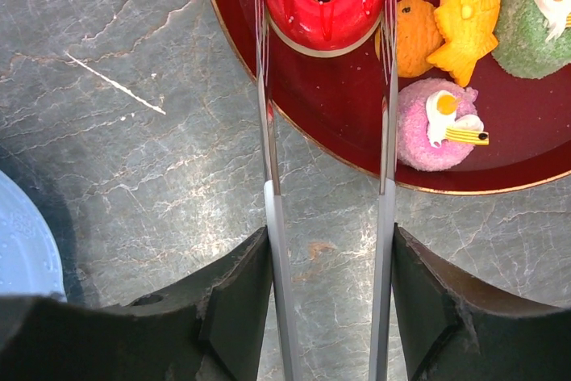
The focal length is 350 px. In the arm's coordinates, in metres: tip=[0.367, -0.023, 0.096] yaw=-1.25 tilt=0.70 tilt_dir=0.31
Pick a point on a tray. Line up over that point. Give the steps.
Tray: pixel (559, 125)
Spot straight below the gripper: (331, 195)
Error right in the picture ≈ 0.145 m
Error up in the picture ≈ 0.047 m
Picture right, in the arm's axes = (cos(yaw), sin(yaw)) = (cos(-1.25), sin(-1.25)) = (0.315, -0.949)
Picture up, in the arm's axes = (-sin(yaw), cos(yaw)) = (0.949, 0.315)
Move = error right * picture right + error up * picture up = 0.145 * (0.315, -0.949) + 0.047 * (0.949, 0.315) = (0.090, -0.123) m
Target = tip + move = (0.367, -0.023) + (0.090, -0.123) = (0.457, -0.146) m
Distance to move = sqrt(0.090^2 + (-0.123)^2) = 0.152 m
Lined up to begin with (within 0.02 m)? 0.152 >= 0.02, so no
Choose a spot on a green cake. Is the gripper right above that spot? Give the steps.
Green cake: pixel (530, 56)
Spot straight below the gripper: (331, 195)
Error right in the picture ≈ 0.109 m
Error up in the picture ≈ 0.083 m
Picture right, in the arm's axes = (cos(yaw), sin(yaw)) = (cos(-1.25), sin(-1.25)) = (0.315, -0.949)
Picture up, in the arm's axes = (-sin(yaw), cos(yaw)) = (0.949, 0.315)
Move = error right * picture right + error up * picture up = 0.109 * (0.315, -0.949) + 0.083 * (0.949, 0.315) = (0.113, -0.077) m
Target = tip + move = (0.367, -0.023) + (0.113, -0.077) = (0.480, -0.100) m
Distance to move = sqrt(0.113^2 + (-0.077)^2) = 0.137 m
Lined up (within 0.02 m)? 0.137 >= 0.02, so no
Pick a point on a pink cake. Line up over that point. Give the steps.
Pink cake: pixel (426, 157)
Spot straight below the gripper: (331, 195)
Error right in the picture ≈ 0.053 m
Error up in the picture ≈ 0.028 m
Picture right, in the arm's axes = (cos(yaw), sin(yaw)) = (cos(-1.25), sin(-1.25)) = (0.315, -0.949)
Picture up, in the arm's axes = (-sin(yaw), cos(yaw)) = (0.949, 0.315)
Move = error right * picture right + error up * picture up = 0.053 * (0.315, -0.949) + 0.028 * (0.949, 0.315) = (0.043, -0.041) m
Target = tip + move = (0.367, -0.023) + (0.043, -0.041) = (0.410, -0.064) m
Distance to move = sqrt(0.043^2 + (-0.041)^2) = 0.059 m
Lined up to begin with (within 0.02 m)? 0.059 >= 0.02, so no
